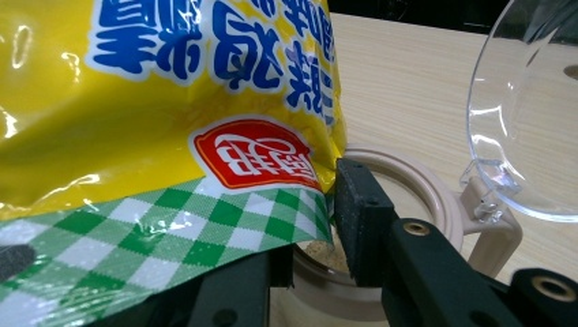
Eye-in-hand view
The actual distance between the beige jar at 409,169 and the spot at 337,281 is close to 71 mm.
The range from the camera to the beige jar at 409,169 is 133 mm.
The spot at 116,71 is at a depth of 57 mm.
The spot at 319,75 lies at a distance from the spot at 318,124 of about 16 mm.
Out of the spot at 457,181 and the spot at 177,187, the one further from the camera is the spot at 457,181.
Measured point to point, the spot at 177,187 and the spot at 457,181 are 245 mm apart.
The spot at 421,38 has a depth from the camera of 476 mm.
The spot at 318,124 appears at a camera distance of 89 mm.
